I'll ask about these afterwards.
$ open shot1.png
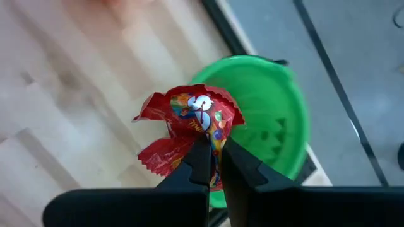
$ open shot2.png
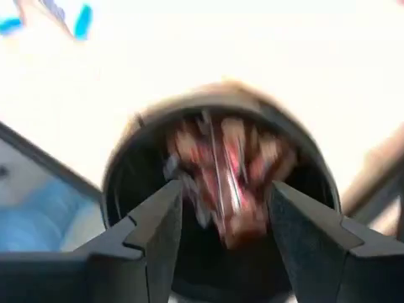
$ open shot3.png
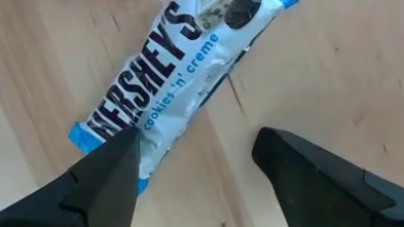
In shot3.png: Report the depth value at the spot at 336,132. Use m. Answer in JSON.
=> {"result_m": 0.099}
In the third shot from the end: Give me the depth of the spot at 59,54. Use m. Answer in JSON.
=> {"result_m": 0.284}
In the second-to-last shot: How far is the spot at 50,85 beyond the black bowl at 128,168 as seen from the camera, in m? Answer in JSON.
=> {"result_m": 0.106}
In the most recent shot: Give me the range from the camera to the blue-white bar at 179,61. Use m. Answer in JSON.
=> {"result_m": 0.087}
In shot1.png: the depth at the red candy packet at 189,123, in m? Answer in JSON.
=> {"result_m": 0.110}
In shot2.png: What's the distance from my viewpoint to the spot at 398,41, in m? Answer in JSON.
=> {"result_m": 0.217}
